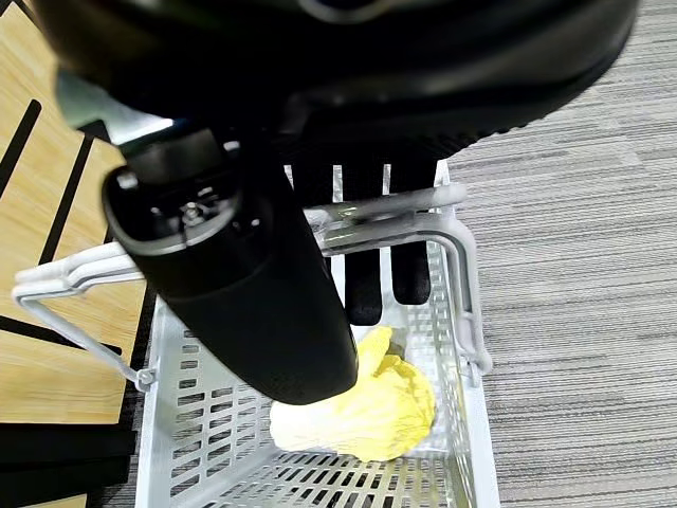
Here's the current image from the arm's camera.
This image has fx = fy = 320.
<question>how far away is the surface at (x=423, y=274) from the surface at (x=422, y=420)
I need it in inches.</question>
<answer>About 12.1in.</answer>
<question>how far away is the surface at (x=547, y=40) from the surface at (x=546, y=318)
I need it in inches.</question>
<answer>About 25.7in.</answer>
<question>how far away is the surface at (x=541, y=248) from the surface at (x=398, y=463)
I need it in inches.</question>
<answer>About 20.0in.</answer>
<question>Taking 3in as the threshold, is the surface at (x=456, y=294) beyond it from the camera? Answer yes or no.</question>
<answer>Yes.</answer>
